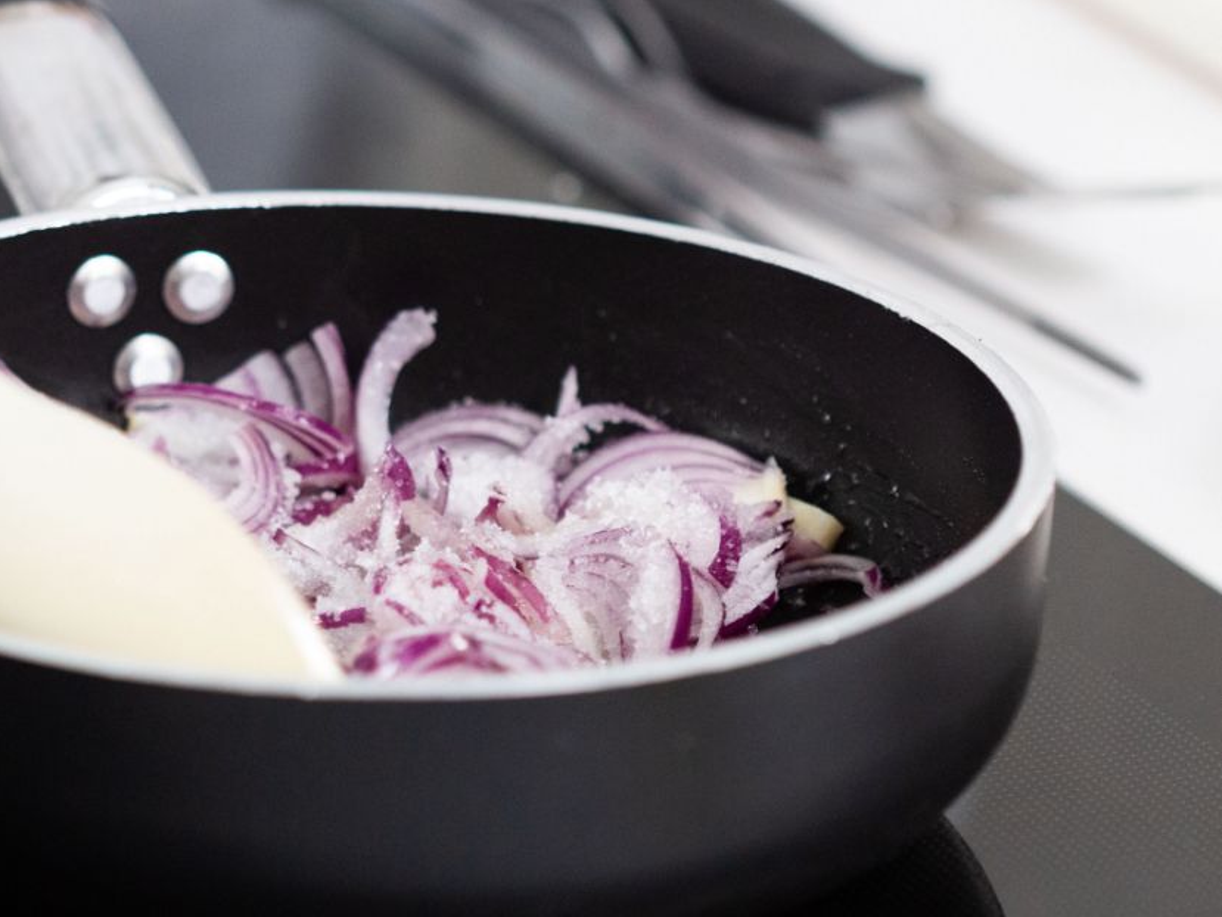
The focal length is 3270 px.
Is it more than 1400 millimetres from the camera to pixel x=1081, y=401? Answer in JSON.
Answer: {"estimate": false}
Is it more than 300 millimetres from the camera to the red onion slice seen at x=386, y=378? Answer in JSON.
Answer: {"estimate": true}
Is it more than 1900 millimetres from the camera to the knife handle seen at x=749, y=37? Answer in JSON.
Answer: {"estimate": false}
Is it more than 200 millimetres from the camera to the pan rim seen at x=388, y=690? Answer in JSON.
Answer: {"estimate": true}
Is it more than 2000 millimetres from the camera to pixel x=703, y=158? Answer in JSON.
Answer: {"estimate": false}
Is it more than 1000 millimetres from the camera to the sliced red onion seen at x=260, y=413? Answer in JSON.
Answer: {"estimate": false}
